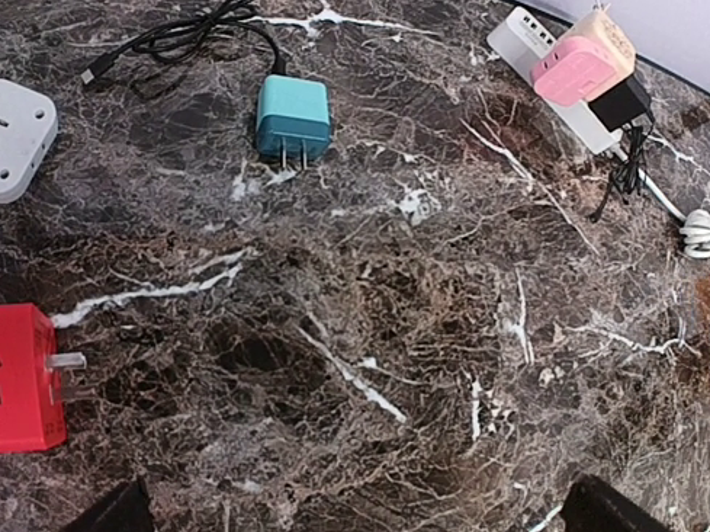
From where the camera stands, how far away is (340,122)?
327mm

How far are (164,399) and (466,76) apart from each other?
33.7cm

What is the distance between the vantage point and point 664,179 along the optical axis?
19.66 inches

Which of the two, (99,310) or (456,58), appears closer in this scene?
(99,310)

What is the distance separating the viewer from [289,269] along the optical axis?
0.935ft

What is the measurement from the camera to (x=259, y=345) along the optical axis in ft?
0.874

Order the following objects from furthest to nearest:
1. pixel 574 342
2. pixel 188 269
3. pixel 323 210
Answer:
pixel 574 342
pixel 323 210
pixel 188 269

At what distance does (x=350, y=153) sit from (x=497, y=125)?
146mm

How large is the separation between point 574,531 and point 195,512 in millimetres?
201

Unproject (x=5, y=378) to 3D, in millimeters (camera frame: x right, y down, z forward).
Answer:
(-137, 45, 159)

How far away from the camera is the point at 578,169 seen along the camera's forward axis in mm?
425

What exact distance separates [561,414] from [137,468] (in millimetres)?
288

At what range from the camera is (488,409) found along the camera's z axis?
0.315m

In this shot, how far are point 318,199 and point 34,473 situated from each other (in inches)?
8.89

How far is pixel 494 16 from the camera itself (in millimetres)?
441

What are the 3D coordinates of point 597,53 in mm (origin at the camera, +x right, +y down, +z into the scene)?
(195, -169, 342)

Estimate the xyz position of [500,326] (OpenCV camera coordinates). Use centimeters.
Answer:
(10.1, 4.2, 33.7)

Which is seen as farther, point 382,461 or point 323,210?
point 323,210

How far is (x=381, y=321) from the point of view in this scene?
300mm

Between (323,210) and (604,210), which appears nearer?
(323,210)

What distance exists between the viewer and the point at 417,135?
352 millimetres

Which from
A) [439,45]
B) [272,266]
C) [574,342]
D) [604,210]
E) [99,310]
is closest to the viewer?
[99,310]

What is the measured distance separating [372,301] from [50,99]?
0.233 meters
